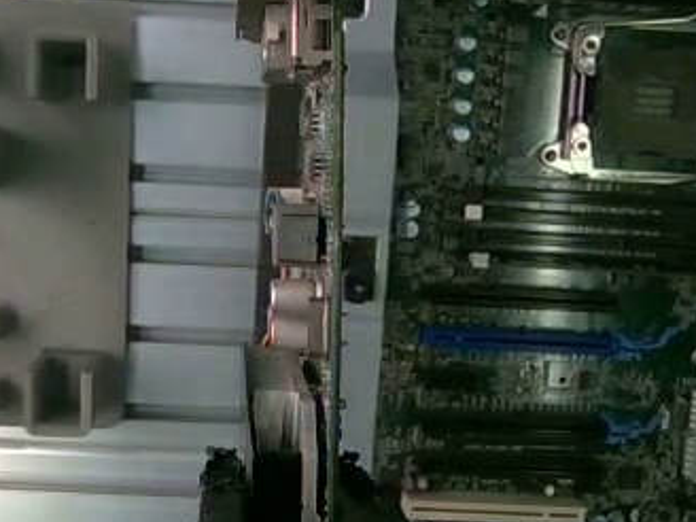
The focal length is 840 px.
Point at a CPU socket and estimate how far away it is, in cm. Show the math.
Location: (652, 113)
Edge pixels: (643, 181), (653, 22)
Size in pixels = sqrt((653 - 643)**2 + (181 - 22)**2) = 159 px
True size ~ 7.3 cm
Distance = focal length * true size / size in pixels = 840 * 7.3 / 159 = 38.6 cm
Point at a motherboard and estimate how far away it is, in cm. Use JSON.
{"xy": [656, 289], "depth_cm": 39.7}
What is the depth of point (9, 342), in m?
0.411
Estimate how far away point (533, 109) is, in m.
0.387
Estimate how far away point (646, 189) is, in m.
0.391
